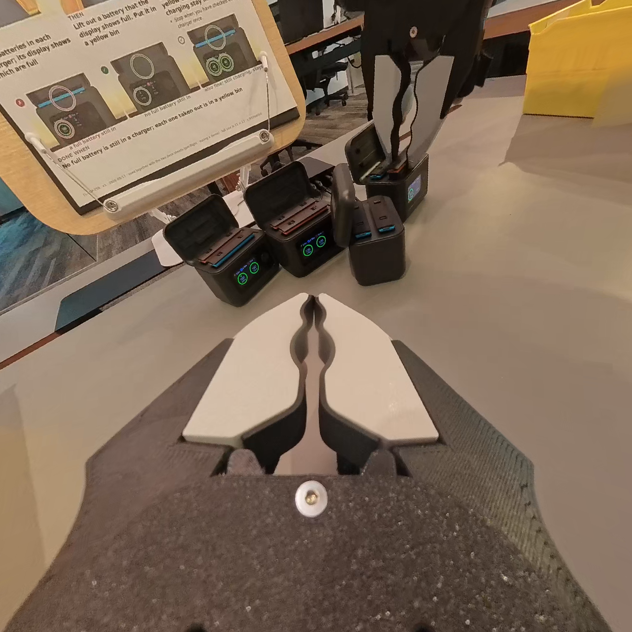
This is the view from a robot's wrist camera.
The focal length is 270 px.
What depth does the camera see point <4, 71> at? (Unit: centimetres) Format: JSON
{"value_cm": 25.4}

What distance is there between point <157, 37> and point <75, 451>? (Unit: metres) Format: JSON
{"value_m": 0.414}

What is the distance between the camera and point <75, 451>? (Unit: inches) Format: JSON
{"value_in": 8.6}

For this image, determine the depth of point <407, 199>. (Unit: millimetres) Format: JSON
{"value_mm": 290}

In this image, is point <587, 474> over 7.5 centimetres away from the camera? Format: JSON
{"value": true}

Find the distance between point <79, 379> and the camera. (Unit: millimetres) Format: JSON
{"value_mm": 278}

